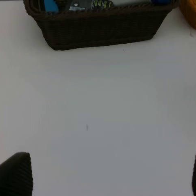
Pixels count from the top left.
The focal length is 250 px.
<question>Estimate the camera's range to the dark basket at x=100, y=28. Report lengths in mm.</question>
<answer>502</answer>
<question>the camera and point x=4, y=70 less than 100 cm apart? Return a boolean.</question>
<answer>true</answer>
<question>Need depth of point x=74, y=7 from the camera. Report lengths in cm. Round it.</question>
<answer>54</answer>
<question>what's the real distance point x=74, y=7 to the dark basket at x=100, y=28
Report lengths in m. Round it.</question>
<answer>0.09</answer>
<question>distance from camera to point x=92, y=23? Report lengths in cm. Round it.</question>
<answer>48</answer>
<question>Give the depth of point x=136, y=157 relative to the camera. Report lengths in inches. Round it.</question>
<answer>16</answer>
